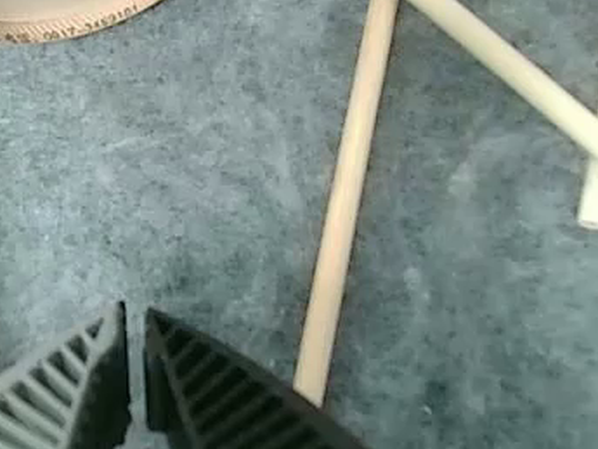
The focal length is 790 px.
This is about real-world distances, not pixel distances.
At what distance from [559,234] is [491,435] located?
3.8cm

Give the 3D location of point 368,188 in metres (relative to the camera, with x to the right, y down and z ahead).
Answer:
(0.013, -0.007, 0.152)

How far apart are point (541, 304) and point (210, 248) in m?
0.062

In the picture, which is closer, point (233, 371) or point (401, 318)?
point (233, 371)

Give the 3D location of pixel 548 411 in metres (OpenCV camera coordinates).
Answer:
(0.043, 0.033, 0.148)

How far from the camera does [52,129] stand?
159 mm

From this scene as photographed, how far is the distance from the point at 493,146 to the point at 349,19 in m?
0.038

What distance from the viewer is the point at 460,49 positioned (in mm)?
154

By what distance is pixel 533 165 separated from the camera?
5.98 inches

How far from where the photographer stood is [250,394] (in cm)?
10.2

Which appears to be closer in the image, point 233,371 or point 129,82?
point 233,371

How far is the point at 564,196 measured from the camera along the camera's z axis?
151mm

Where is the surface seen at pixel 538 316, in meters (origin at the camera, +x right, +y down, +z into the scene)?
(0.042, 0.016, 0.149)

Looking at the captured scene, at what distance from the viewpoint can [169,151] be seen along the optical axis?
6.28 inches

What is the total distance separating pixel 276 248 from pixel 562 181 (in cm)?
5.4

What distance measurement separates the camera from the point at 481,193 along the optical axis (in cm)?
15.2

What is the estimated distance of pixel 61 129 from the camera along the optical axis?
0.159 metres

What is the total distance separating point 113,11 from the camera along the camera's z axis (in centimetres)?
15.7

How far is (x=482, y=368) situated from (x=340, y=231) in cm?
3.5

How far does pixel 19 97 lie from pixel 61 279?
0.130 feet

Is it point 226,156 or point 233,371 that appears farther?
point 226,156
